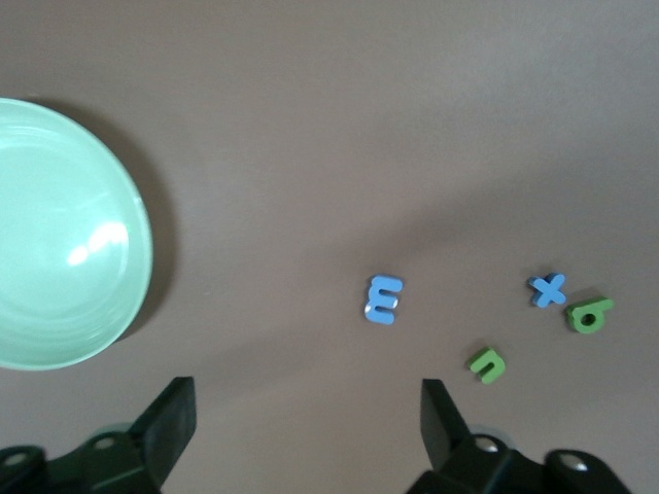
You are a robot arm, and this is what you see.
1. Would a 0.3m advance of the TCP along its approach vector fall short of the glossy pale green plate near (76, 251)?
no
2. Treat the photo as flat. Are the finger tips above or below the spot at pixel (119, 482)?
above
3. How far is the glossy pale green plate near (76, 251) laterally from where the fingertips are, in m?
0.189m left
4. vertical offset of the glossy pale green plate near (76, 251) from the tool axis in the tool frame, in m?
0.049m up
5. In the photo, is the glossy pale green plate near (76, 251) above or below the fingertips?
above
